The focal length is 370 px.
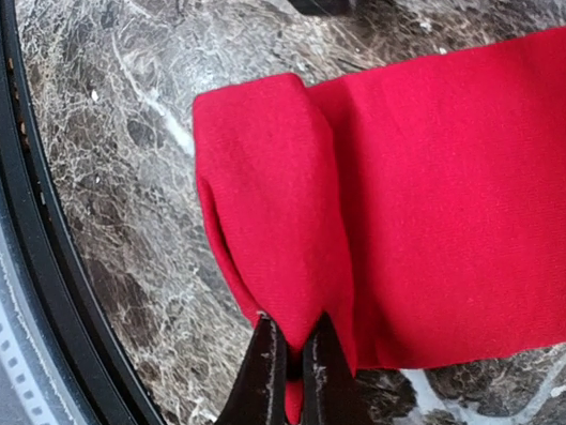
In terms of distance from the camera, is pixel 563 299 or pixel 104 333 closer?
pixel 563 299

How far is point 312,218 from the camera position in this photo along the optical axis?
2.91 inches

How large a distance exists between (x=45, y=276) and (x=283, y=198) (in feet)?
0.456

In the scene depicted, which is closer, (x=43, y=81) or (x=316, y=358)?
(x=316, y=358)

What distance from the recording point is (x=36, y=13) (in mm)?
145

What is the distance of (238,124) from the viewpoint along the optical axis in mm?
78

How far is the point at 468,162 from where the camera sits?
0.079 m

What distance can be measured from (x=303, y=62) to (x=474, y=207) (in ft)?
0.198

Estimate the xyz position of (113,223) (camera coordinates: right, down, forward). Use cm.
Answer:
(-6.3, 0.4, 12.8)

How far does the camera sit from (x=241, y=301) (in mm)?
86

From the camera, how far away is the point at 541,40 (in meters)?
0.070

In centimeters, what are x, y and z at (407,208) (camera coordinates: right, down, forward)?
(3.0, -0.1, 8.5)

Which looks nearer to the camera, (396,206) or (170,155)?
(396,206)

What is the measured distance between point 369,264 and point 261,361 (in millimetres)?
39

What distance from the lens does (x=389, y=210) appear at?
8.6 centimetres

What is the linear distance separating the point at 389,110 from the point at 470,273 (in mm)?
44

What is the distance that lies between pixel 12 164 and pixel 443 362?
0.206m

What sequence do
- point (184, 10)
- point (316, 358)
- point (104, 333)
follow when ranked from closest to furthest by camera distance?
point (316, 358) → point (184, 10) → point (104, 333)

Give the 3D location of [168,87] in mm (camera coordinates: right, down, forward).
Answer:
(-39, -42, 115)

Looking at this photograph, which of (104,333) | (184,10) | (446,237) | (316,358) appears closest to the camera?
(316,358)

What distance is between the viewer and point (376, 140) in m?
0.086

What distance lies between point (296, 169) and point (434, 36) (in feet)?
0.178

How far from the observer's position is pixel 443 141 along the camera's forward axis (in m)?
0.081
